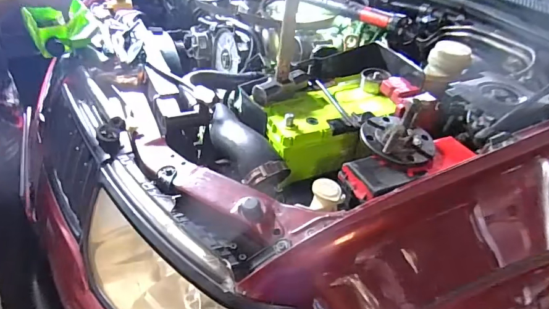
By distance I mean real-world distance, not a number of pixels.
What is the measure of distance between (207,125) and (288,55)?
0.707 feet

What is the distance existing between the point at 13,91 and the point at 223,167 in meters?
0.668

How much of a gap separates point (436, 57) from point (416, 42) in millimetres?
204

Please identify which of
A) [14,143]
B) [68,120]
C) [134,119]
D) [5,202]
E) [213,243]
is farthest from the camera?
[5,202]

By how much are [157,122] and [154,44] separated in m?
0.343

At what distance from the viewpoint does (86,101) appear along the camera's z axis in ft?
2.815

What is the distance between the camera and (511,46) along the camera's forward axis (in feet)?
2.999

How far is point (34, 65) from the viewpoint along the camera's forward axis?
1209 mm

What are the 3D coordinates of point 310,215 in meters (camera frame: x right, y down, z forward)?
(0.051, 0.091, 0.600)

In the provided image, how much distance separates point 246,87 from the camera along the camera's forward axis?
82.2cm

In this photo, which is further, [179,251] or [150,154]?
[150,154]

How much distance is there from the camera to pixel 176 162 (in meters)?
0.700

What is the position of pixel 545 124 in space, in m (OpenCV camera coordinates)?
(0.412, -0.047, 0.670)

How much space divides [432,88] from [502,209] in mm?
445

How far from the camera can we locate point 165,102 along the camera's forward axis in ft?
2.687

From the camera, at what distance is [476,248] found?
1139mm

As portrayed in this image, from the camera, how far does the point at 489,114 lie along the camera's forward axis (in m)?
0.731

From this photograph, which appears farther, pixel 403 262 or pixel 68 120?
pixel 403 262

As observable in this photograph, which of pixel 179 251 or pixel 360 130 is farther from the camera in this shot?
pixel 360 130

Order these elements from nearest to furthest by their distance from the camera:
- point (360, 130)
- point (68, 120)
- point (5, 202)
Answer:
point (360, 130) → point (68, 120) → point (5, 202)

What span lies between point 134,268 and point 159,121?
29.6cm

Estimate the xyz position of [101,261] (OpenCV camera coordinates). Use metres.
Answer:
(-0.330, 0.205, 0.710)

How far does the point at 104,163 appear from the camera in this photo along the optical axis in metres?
0.719
